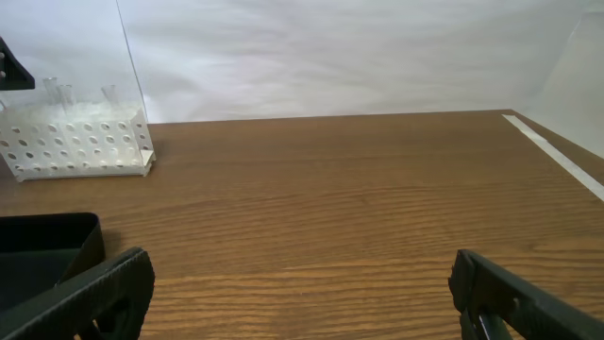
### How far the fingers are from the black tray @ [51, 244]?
14 inches

